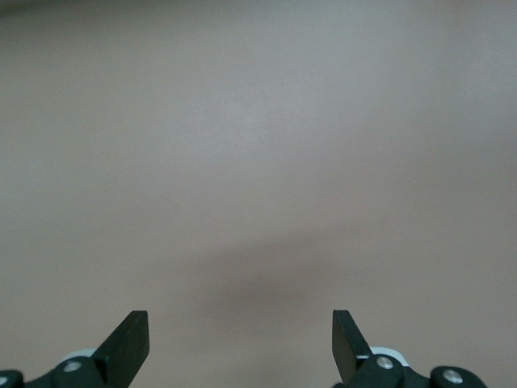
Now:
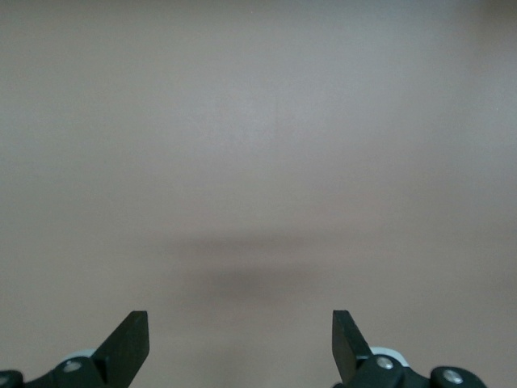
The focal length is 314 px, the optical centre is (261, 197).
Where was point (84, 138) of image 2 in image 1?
[80, 171]
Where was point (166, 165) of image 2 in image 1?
[166, 182]
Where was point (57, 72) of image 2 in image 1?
[42, 111]
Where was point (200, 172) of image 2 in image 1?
[202, 182]
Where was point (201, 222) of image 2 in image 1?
[212, 233]
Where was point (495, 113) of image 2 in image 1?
[489, 63]
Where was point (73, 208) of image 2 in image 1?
[82, 244]
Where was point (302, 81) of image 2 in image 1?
[286, 71]
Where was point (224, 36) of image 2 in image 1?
[200, 42]
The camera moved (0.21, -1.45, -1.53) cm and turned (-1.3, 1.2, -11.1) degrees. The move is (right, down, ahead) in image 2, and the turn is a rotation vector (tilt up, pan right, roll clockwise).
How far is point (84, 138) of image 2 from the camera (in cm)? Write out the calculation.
Same point in image 1: (80, 171)
Lens distortion: small
With the camera's turn undone = (80, 171) rotated by (1.3, -1.2, 11.1) degrees = (80, 128)
Parallax in y = 128 - 138 = -10 px
Pixels from centre = 128 - 197 = -69 px
Depth = (focal length * move down - pixels from centre * move ahead) / parallax = (314 * (-1.45) - (-69) * (-1.53)) / (-10) = (-455.3 - 105.57) / (-10) = -560.87 / (-10) = 56.1 cm
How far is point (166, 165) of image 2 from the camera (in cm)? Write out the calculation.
Same point in image 1: (166, 182)
Lens distortion: small
With the camera's turn undone = (166, 182) rotated by (1.3, -1.2, 11.1) degrees = (164, 156)
Parallax in y = 156 - 165 = -9 px, too small to triangulate
Estimated depth ~ 57.5 cm
